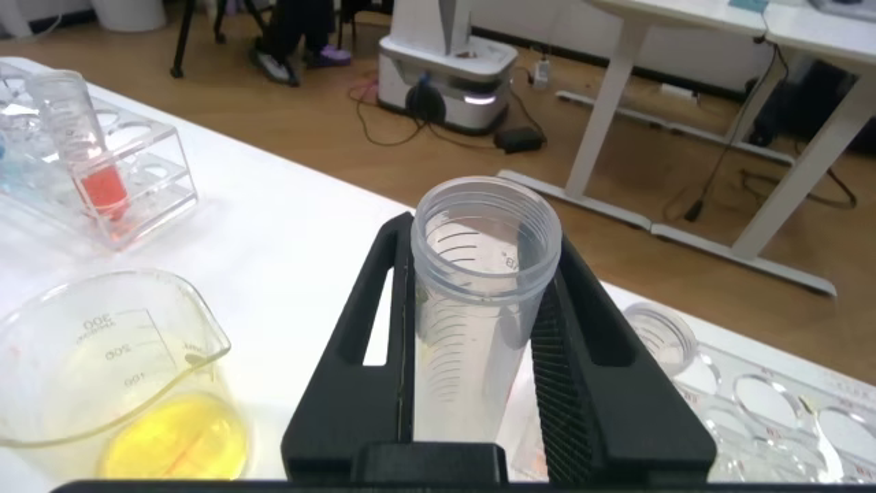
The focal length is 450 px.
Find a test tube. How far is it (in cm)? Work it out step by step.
Location: (56, 88)
Opposite edges: (49, 72), (118, 218)
Size in the image = sqrt((118 - 49)**2 + (218 - 72)**2) = 161 px
Real size ~ 11.1 cm
Depth = focal length * real size / size in the image = 450 * 11.1 / 161 = 31.0 cm
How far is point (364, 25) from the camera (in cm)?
297.4
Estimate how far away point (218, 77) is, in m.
2.206
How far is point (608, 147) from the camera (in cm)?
205.4
